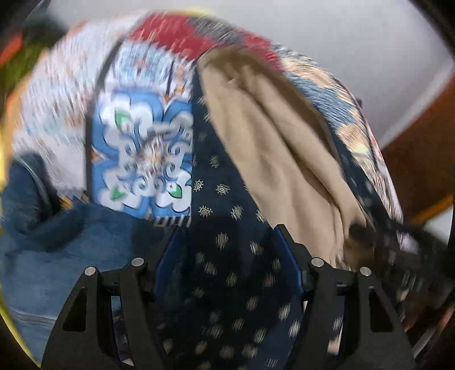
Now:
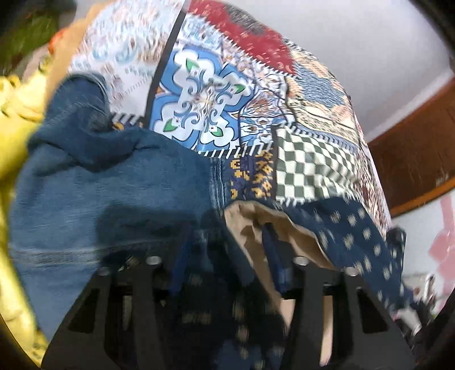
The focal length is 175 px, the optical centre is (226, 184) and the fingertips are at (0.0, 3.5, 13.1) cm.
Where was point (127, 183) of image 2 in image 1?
[80, 264]
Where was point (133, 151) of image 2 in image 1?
[81, 230]
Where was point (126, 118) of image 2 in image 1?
[70, 192]
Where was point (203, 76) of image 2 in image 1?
[138, 128]
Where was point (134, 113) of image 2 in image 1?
[75, 186]
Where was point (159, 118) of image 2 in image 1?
[103, 186]
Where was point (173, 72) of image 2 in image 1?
[102, 131]
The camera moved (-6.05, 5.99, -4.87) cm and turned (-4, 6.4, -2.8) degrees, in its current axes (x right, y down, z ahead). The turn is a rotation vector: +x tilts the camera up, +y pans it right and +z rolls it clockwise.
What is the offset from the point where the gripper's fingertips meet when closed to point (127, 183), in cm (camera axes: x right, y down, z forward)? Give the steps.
Match in image 1: (80, 264)
Lens distortion: too large to triangulate
Depth ≈ 14.0 cm
Right of the camera ≈ -9.0 cm
Down from the camera ≈ -0.1 cm
Offset = (right, down, depth) − fingertips = (-9.0, -0.1, 14.0) − (0.0, 3.5, 13.1) = (-9.0, -3.6, 0.9) cm
Between the fingers? no
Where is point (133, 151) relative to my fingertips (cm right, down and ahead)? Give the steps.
Match in image 1: (81, 230)
Lens distortion: too large to triangulate
Depth ≈ 15.3 cm
Right of the camera ≈ -9.2 cm
Down from the camera ≈ -3.2 cm
Offset = (right, down, depth) − fingertips = (-9.2, -3.2, 15.3) − (0.0, 3.5, 13.1) = (-9.2, -6.7, 2.2) cm
Between the fingers? no
